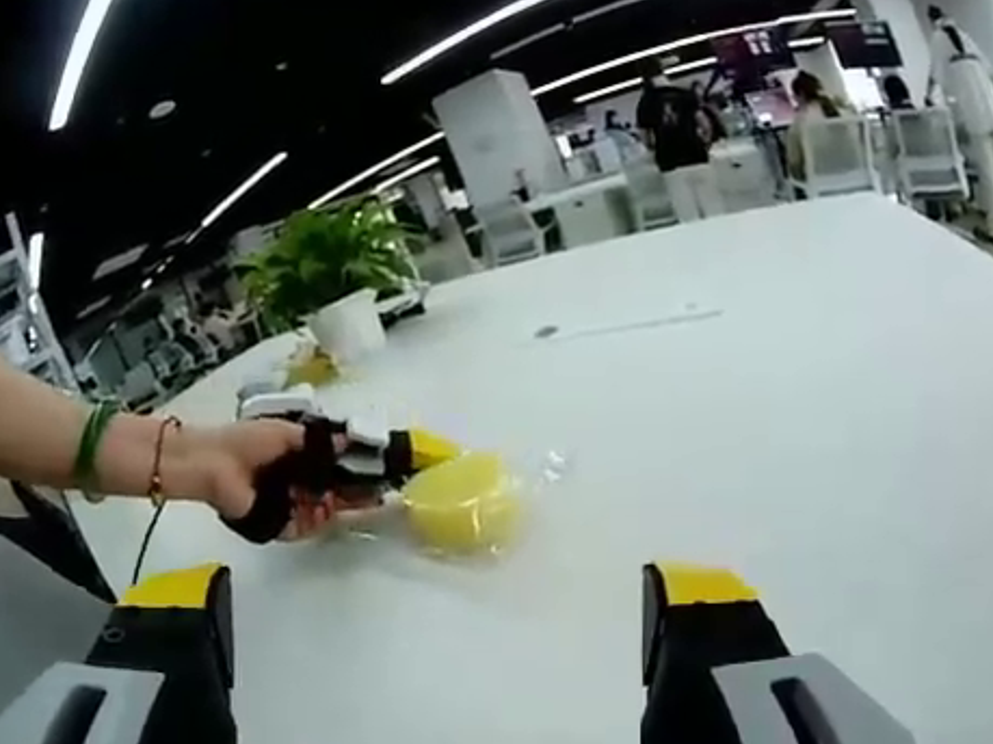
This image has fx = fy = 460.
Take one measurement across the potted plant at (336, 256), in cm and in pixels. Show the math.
True span ≈ 27.9 cm
Endpoints: (306, 321), (365, 198)
Apparent span = √((365 - 306)² + (321 - 198)²) = 136 px
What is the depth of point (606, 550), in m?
0.243
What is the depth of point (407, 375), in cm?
70.2
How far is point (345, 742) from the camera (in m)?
0.177
